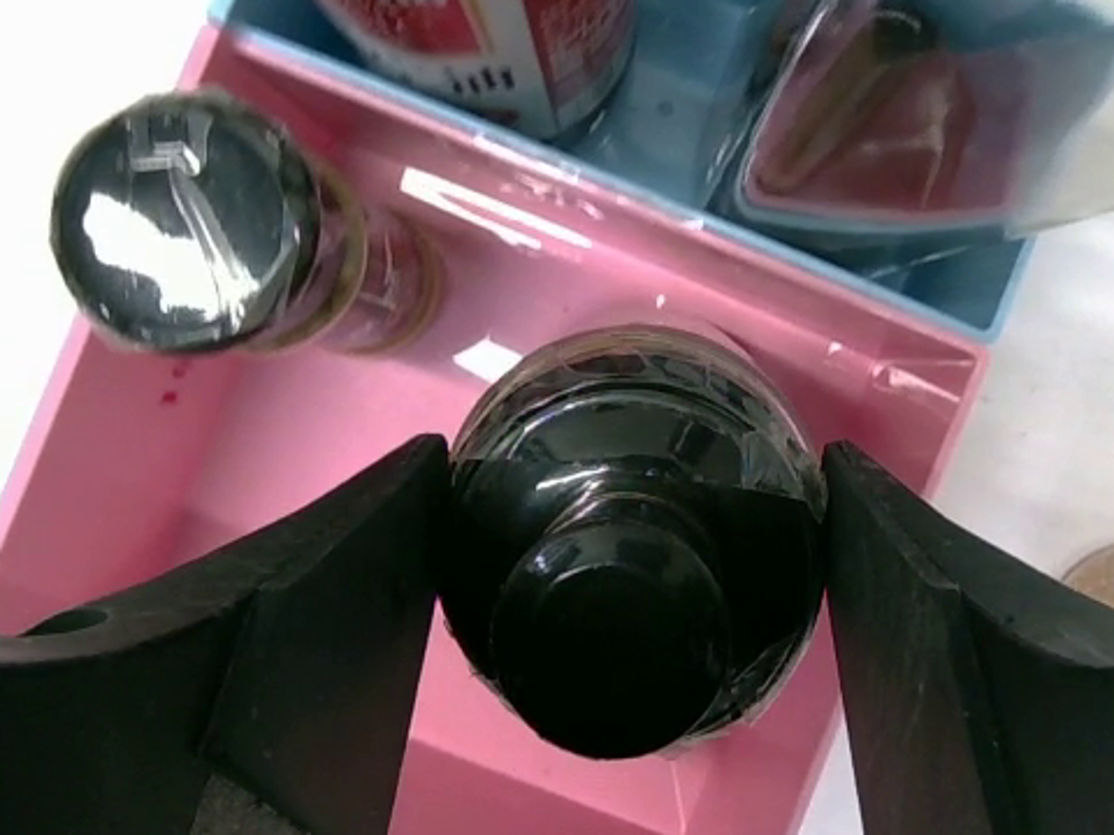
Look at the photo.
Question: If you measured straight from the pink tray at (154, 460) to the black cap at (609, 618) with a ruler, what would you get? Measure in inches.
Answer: Approximately 6.4 in.

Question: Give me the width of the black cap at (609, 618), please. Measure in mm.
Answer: Probably around 26 mm.

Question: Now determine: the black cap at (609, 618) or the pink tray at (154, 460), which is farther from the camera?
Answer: The more distant is the pink tray.

